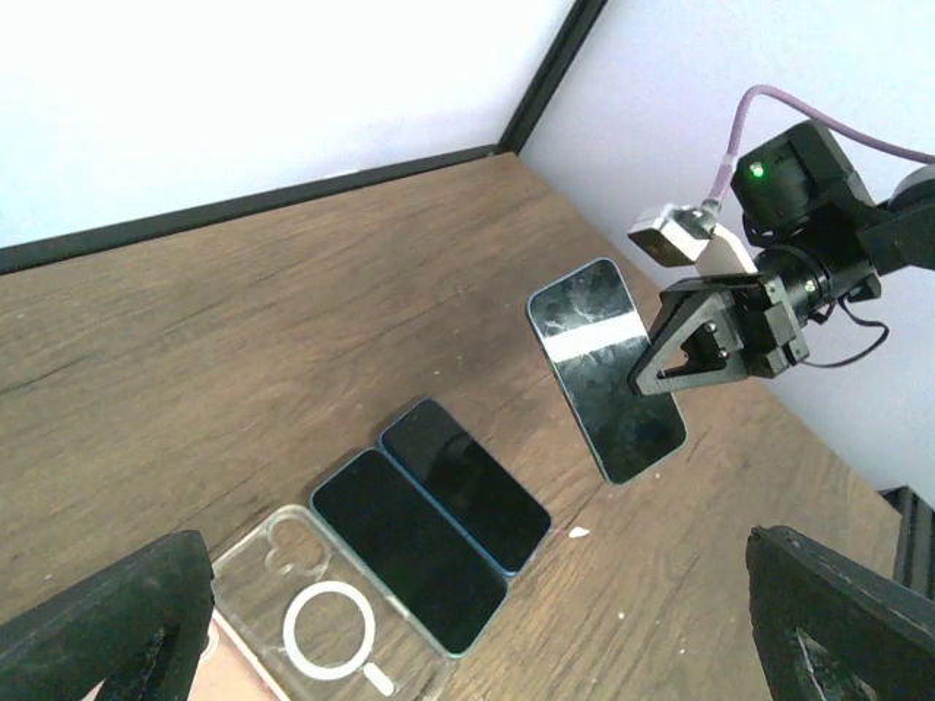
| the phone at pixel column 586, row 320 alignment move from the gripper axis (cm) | right: 7.3, down: 6.4 |
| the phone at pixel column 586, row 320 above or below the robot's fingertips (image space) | above |
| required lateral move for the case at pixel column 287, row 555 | left |
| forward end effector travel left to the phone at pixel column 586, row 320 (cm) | 27.6 |
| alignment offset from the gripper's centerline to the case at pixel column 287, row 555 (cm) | left: 12.0, down: 19.7 |
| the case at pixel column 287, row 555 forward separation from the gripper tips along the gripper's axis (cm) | 20.4 |
